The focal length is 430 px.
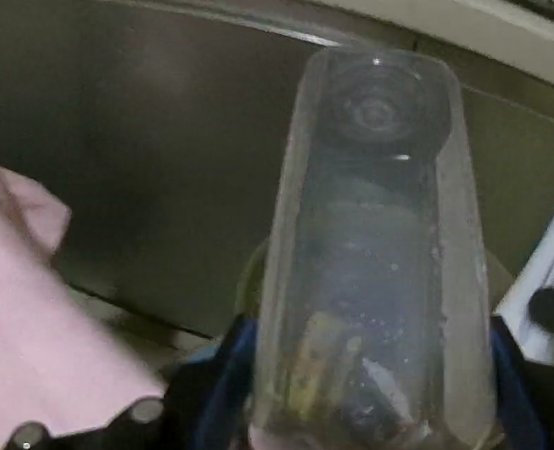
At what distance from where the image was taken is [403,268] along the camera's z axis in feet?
0.340

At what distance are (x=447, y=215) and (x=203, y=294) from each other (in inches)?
25.65

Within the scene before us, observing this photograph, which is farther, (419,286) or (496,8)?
(496,8)

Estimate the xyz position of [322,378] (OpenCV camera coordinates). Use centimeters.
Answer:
(0.9, 3.4, 9.2)

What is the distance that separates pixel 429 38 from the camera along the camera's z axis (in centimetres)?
35.3

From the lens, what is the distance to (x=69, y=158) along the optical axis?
58.7cm

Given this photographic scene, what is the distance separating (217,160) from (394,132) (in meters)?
0.403

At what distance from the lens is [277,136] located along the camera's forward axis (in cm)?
46.9

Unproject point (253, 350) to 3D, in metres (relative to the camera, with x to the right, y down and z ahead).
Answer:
(-0.007, 0.032, 0.110)

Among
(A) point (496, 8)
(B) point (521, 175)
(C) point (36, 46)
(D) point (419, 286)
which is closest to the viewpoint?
(D) point (419, 286)

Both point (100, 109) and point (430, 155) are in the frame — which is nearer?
point (430, 155)

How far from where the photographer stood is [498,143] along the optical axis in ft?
1.306

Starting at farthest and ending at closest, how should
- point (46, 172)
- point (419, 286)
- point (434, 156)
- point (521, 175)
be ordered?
point (46, 172) → point (521, 175) → point (434, 156) → point (419, 286)

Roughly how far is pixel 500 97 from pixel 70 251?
746mm

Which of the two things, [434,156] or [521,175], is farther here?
[521,175]

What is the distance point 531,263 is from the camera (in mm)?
175

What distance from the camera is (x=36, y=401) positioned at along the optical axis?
17.5cm

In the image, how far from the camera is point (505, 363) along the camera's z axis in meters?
0.091

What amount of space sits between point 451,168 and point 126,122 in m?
0.472

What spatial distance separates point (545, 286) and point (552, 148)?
295 mm

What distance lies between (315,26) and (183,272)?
45.3 centimetres

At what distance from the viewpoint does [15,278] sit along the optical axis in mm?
212

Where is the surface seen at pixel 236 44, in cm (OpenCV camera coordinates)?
(-4.6, -17.8, 40.8)
